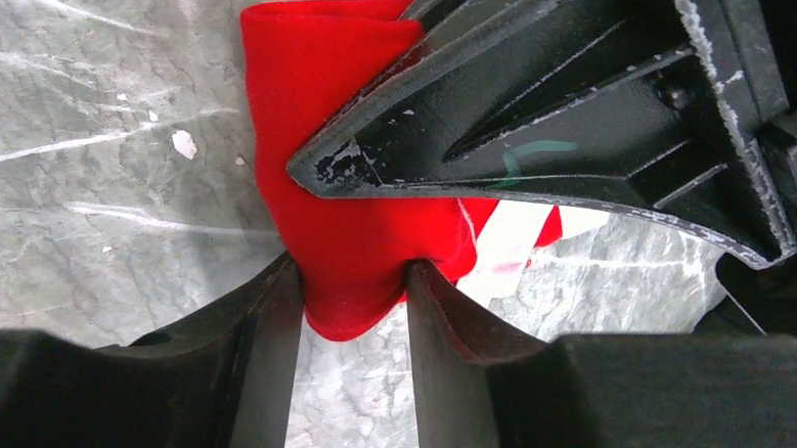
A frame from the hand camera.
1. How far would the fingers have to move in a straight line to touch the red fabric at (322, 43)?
about 7.5 centimetres
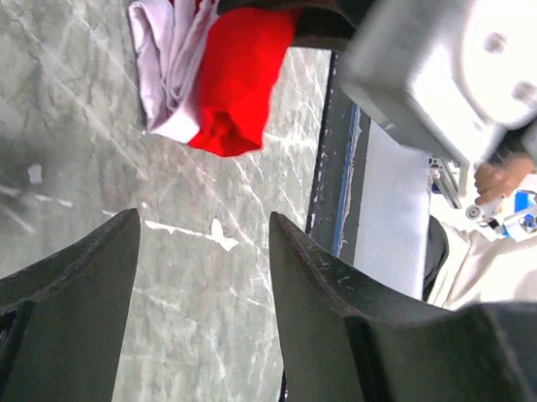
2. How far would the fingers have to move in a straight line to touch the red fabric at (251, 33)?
about 9.9 centimetres
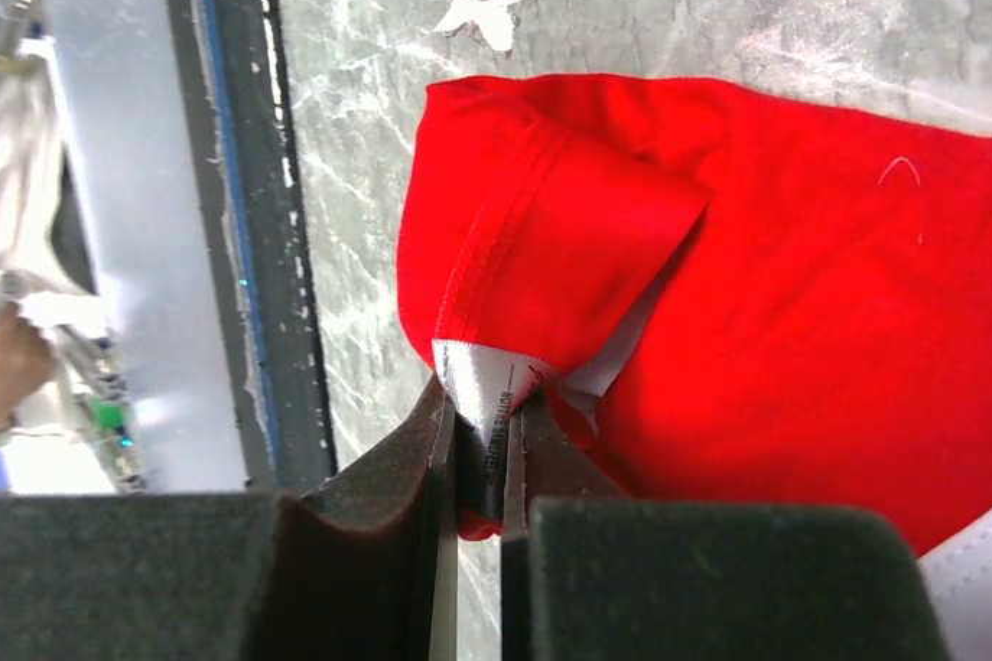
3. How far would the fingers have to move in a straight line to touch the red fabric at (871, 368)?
about 8.1 centimetres
